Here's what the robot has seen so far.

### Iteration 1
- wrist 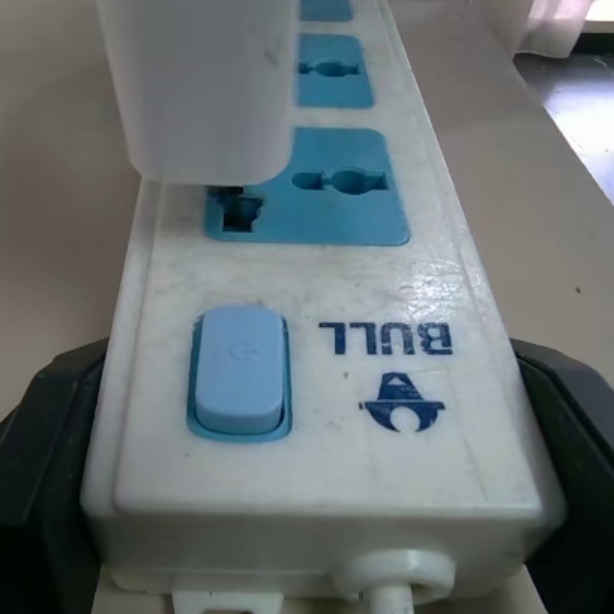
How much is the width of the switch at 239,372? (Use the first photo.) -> 1.2 cm

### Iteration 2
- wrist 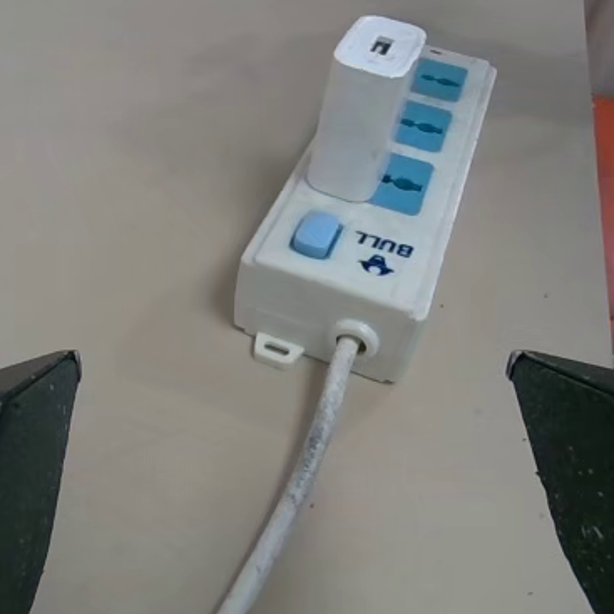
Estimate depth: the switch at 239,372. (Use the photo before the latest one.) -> 7.6 cm
